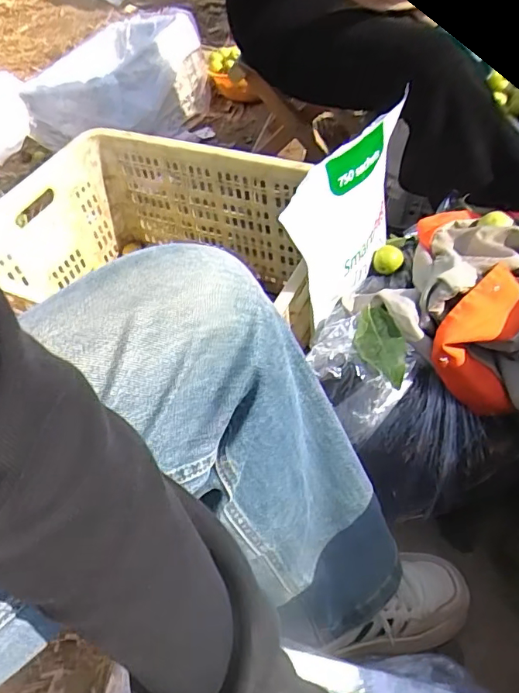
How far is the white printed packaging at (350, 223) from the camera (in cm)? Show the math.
Edge pixels: (406, 88), (315, 328)
Real span ≈ 30.2 cm
Apparent span = √((406 − 315)² + (328 − 88)²) = 257 px
Focal length ≈ 520 px
Distance from the camera = focal length × real span ÷ apparent span = 520 × 30.2 ÷ 257 = 61.1 cm
